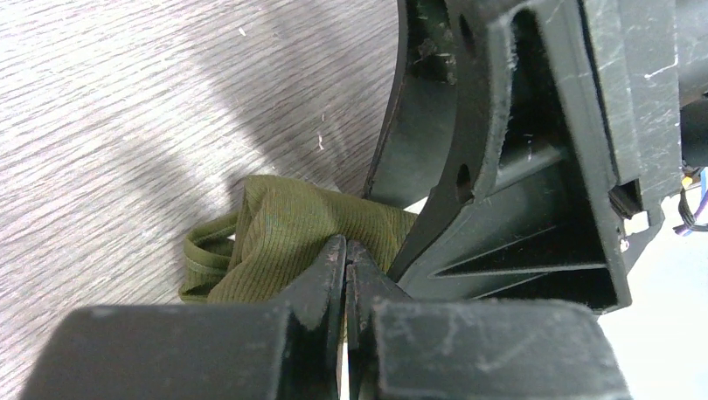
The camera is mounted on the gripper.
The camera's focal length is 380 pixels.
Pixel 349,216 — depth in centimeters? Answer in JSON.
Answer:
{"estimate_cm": 14.8}
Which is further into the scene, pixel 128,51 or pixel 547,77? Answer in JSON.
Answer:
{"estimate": "pixel 128,51"}
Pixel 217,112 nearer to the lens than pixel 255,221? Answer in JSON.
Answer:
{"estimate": false}
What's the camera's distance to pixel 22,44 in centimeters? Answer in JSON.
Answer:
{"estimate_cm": 12.2}
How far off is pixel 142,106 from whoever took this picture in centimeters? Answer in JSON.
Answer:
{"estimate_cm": 13.9}
